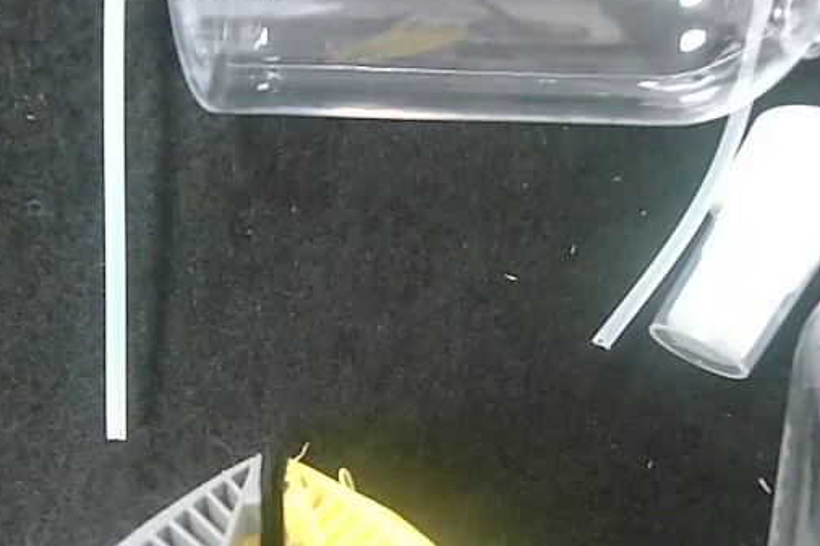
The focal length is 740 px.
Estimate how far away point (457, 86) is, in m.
0.138
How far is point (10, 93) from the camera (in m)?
0.148
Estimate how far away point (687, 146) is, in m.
0.135
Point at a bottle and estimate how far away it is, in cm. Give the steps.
Position in the image: (485, 54)
Endpoints: (182, 56), (801, 56)
Size in pixels = 801 - 182 = 619 px
Physical size: about 11.1 cm
Distance = focal length * physical size / size in pixels = 740 * 11.1 / 619 = 13.3 cm
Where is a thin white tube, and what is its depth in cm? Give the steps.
Position in the image: (673, 251)
Endpoints: (606, 347), (749, 115)
Size in pixels = sqrt((749 - 606)^2 + (347 - 115)^2) = 273 px
Physical size: about 4.9 cm
Distance = focal length * physical size / size in pixels = 740 * 4.9 / 273 = 13.3 cm
